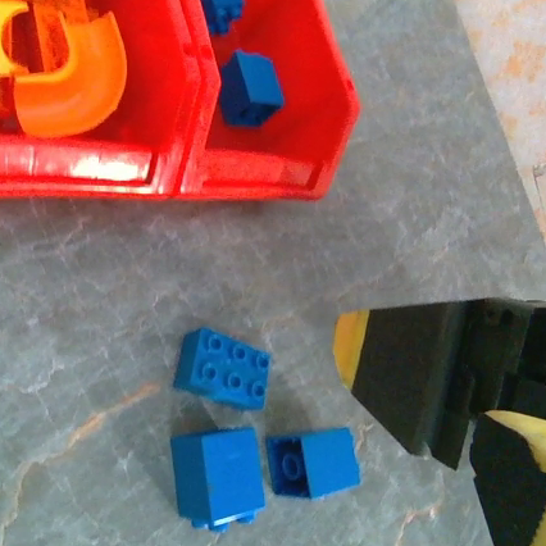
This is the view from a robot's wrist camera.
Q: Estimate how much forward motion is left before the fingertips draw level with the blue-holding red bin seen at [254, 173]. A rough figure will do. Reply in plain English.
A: Still 9 inches.
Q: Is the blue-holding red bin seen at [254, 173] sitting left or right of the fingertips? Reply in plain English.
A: Right, I think.
